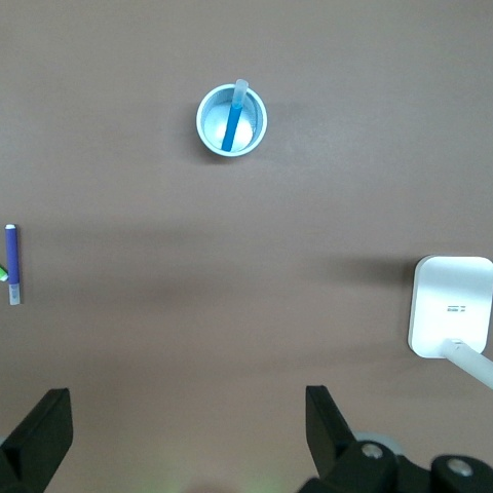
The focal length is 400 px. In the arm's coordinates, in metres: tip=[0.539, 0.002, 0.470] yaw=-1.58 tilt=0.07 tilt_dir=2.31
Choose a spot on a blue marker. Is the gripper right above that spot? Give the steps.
Blue marker: at (240, 84)
Spot straight below the gripper: (220, 236)
Gap right in the image ~ 0.029 m
Gap up in the image ~ 0.206 m
Image right, in the arm's axes = (cos(yaw), sin(yaw)) = (cos(-1.58), sin(-1.58)) = (-0.009, -1.000)
Image up, in the arm's axes = (-sin(yaw), cos(yaw)) = (1.000, -0.009)
Move = gap right * image right + gap up * image up = 0.029 * (-0.009, -1.000) + 0.206 * (1.000, -0.009) = (0.206, -0.031) m
New position = tip + move = (0.539, 0.002) + (0.206, -0.031) = (0.745, -0.029) m
Distance to move = sqrt(0.206**2 + (-0.031)**2) = 0.208 m
Lined up (within 0.02 m)? 0.208 >= 0.02, so no
